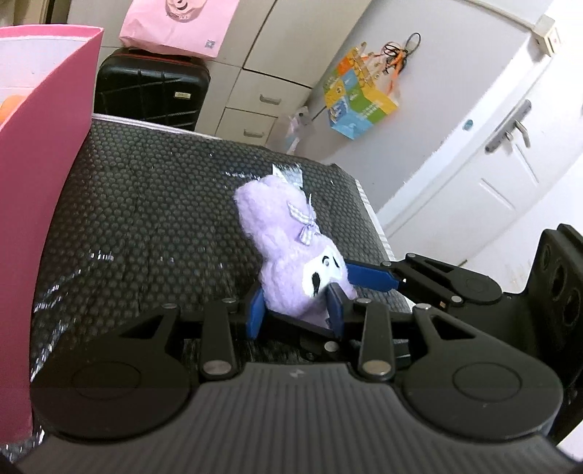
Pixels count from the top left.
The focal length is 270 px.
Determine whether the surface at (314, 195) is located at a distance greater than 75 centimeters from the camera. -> no
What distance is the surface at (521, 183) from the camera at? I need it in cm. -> around 82.4 centimeters
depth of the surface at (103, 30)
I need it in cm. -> around 14.1 centimeters
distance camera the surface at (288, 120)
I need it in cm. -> around 111.1 centimeters
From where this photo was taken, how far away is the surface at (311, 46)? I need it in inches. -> around 35.8 inches
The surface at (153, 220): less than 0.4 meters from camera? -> yes
